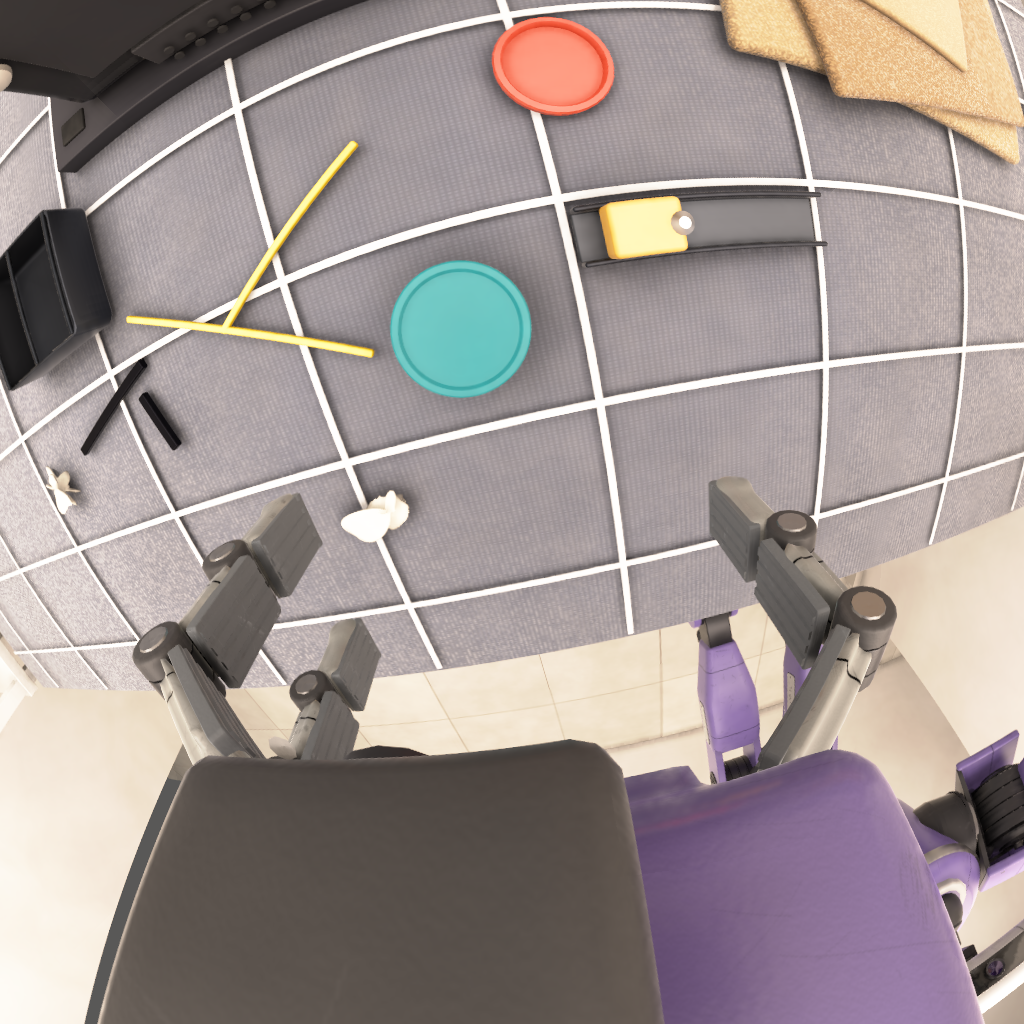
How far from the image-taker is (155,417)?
1.044 ft

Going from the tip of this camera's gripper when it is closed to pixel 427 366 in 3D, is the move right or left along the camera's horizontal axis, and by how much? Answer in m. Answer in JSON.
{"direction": "left", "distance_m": 0.054}

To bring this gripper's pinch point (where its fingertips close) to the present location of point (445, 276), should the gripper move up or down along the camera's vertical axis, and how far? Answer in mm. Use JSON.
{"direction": "up", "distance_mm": 147}

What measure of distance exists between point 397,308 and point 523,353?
0.262 ft

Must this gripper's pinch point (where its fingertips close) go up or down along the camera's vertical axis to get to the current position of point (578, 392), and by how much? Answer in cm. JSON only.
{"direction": "up", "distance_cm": 9.9}

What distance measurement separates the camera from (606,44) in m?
0.205

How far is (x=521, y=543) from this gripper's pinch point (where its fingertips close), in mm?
249

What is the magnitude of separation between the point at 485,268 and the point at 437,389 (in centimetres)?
7.9

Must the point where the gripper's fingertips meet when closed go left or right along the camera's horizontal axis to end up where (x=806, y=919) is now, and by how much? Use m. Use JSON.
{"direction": "right", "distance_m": 0.021}

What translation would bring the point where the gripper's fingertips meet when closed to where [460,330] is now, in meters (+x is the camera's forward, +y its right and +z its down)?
(0.110, -0.033, -0.119)

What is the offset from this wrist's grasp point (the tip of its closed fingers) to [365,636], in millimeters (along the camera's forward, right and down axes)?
(13, -57, 35)

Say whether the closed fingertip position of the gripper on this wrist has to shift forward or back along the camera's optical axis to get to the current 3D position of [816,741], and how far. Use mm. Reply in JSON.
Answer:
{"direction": "back", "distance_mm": 89}

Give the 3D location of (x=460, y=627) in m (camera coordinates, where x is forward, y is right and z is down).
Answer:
(0.450, -0.050, 0.113)

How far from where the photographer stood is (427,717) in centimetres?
165.2

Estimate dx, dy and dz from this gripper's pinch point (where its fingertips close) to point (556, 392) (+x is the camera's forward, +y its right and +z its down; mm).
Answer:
(184, 30, -99)

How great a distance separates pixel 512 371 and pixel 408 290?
3.12 inches

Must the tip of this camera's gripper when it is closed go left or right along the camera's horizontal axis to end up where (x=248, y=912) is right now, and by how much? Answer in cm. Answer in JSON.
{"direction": "left", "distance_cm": 1.6}

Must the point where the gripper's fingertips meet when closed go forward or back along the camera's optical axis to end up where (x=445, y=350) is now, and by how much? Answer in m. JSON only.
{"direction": "forward", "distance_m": 0.115}

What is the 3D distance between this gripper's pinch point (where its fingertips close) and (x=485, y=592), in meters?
0.275

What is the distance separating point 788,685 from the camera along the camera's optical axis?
0.786 metres
